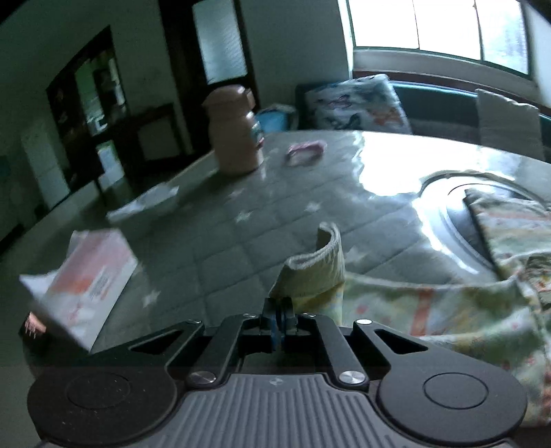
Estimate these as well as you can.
**Question:** Pixel (250, 41) is how far from the camera? Roughly is fine. Answer in a sentence.
**Answer:** Looking through the camera, pixel (250, 41) is about 1.6m away.

**Question:** Depth check: which is nearer the camera, pixel (341, 113) or pixel (441, 315)? Answer in a sentence.
**Answer:** Checking pixel (341, 113) against pixel (441, 315), the one with less depth is pixel (441, 315).

**Question:** Find out if pixel (305, 106) is farther than 0.7m from the camera
(yes/no)
**Answer:** Yes

